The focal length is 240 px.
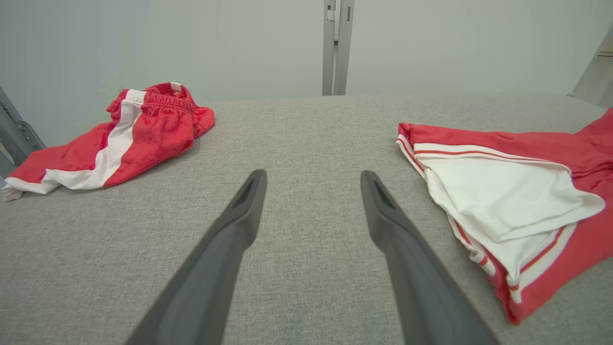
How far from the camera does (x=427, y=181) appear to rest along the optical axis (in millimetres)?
237

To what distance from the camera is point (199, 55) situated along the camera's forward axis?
2.217ft

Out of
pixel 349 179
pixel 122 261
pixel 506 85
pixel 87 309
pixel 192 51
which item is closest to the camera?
pixel 87 309

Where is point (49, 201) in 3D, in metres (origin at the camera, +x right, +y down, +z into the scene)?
(-0.279, 0.042, 0.239)

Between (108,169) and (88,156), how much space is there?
36 millimetres

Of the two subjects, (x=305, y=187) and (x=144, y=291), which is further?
(x=305, y=187)

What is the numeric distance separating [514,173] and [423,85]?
65.4cm

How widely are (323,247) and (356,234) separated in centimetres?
3.1

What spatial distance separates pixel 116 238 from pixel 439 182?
1.010 ft

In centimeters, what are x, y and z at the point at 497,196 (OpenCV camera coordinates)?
(17.5, 3.0, 20.9)

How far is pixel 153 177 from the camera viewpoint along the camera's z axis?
261mm

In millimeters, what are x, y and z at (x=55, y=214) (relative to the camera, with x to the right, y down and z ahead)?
(-254, 51, 223)

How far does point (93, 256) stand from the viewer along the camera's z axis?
18.8cm

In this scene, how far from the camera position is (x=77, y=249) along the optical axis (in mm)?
193

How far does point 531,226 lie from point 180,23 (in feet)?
2.66

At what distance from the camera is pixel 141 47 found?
0.65m

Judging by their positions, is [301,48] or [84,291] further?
[301,48]

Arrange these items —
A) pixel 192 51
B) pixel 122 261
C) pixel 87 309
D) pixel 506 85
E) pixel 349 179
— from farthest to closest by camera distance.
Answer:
pixel 506 85
pixel 192 51
pixel 349 179
pixel 122 261
pixel 87 309

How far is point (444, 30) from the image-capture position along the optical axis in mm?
688

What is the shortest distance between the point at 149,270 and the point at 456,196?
0.891 feet

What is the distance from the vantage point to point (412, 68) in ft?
2.46

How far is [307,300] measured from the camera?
16.6 cm

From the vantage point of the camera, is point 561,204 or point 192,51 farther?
point 192,51
